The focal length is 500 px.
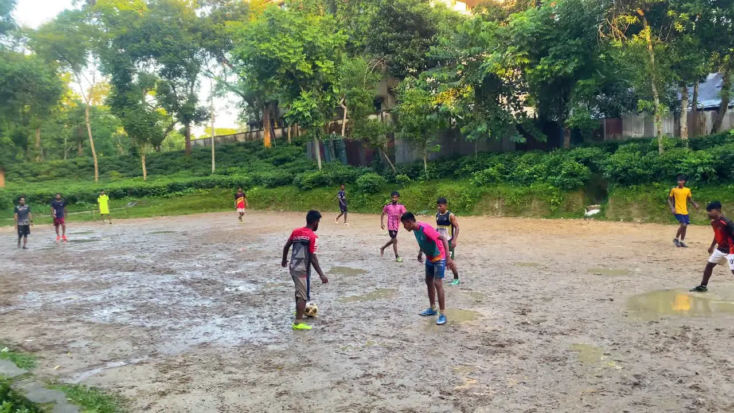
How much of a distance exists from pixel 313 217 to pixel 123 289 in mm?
5242

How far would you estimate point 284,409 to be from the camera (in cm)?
457

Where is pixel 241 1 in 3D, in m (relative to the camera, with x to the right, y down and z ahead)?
(-10.75, -17.58, 43.00)

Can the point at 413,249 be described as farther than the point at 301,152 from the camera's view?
No

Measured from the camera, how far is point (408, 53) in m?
29.1

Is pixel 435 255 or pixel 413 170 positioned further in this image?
pixel 413 170

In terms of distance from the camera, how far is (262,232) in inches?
758

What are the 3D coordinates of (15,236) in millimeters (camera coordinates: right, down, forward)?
(-15052, 1264, 21453)

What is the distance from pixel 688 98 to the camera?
22594mm

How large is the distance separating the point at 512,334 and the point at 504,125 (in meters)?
18.3

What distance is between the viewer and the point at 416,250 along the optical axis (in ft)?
44.5

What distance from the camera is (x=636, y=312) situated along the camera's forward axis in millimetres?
7133

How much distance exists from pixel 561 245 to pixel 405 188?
40.2 feet

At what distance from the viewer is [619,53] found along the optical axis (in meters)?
18.7

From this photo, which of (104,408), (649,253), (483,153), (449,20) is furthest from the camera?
(449,20)

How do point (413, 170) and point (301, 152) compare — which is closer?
point (413, 170)

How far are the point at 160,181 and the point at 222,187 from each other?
464 cm

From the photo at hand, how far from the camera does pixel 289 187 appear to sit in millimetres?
31297

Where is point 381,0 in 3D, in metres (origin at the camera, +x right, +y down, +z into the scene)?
(0.82, -11.98, 29.22)

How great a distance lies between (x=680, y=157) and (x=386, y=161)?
51.1 feet

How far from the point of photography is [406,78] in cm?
2598

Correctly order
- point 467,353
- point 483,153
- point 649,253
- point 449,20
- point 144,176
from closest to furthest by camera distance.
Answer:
point 467,353 → point 649,253 → point 483,153 → point 449,20 → point 144,176

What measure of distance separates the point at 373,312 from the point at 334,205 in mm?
20471
